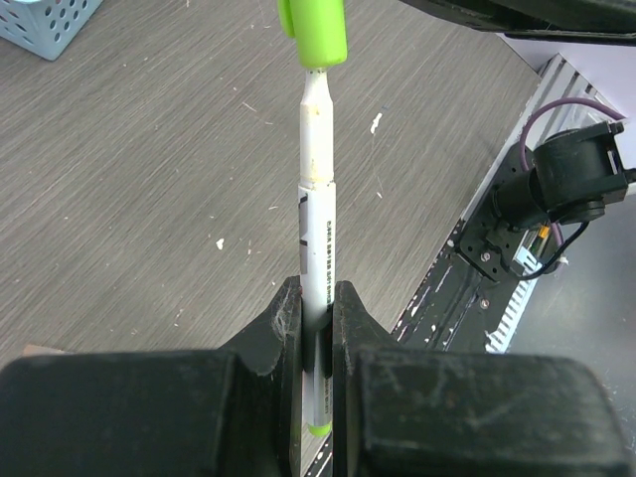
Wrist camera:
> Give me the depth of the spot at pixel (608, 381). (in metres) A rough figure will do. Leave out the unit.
0.48
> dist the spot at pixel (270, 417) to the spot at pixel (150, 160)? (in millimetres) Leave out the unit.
353
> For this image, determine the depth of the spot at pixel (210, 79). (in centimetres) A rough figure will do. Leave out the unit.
41
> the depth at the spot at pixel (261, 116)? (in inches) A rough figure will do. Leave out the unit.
16
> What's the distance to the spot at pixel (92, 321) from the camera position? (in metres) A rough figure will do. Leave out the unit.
0.32
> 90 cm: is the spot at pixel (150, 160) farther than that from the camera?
No
